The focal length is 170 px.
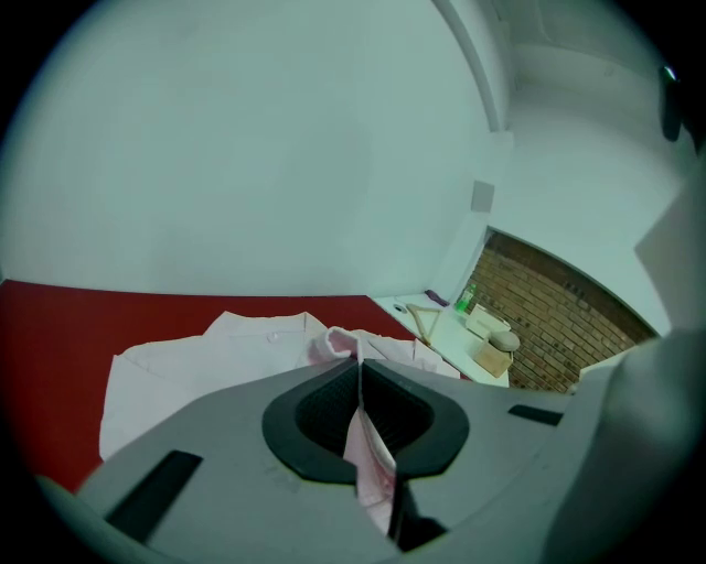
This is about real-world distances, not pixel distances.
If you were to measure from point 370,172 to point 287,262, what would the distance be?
0.34 m

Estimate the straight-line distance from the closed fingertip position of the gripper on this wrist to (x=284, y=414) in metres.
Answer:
0.07

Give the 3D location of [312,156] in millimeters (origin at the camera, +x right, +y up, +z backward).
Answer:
(-98, 272, -317)

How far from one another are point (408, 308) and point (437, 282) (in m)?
0.61

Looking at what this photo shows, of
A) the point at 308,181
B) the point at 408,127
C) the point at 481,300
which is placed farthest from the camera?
the point at 481,300

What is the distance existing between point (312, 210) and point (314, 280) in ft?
0.66

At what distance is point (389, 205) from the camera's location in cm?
53.6

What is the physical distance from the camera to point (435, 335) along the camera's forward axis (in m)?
0.57

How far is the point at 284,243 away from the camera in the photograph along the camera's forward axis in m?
0.38

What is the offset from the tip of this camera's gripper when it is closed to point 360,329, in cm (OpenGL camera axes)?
(0.1, -7.4, -29.7)

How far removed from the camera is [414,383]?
0.07 meters

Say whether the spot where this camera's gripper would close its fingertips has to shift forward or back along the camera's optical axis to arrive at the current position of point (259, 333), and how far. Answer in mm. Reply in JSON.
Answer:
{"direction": "forward", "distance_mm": 175}

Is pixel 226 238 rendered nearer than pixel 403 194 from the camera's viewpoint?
Yes

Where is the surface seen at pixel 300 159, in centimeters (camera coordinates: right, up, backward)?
(-12.0, 25.8, -30.4)

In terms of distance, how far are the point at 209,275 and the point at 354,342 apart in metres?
0.37

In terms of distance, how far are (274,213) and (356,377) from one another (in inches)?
14.13

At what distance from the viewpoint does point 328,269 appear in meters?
0.50

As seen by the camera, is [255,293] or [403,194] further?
[403,194]

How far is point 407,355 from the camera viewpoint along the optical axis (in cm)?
37.7

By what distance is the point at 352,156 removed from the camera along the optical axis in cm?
37.2

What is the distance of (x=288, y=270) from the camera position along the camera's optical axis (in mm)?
417

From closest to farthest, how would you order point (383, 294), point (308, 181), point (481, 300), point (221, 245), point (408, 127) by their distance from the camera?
point (221, 245)
point (308, 181)
point (408, 127)
point (383, 294)
point (481, 300)

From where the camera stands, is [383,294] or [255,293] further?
[383,294]

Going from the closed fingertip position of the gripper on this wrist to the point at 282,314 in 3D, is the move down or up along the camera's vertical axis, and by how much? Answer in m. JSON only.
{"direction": "down", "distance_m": 0.030}

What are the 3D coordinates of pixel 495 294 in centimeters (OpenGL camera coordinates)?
(106.4, -12.0, -106.3)

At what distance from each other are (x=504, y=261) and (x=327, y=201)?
1.36m

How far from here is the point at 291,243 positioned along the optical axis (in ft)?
1.28
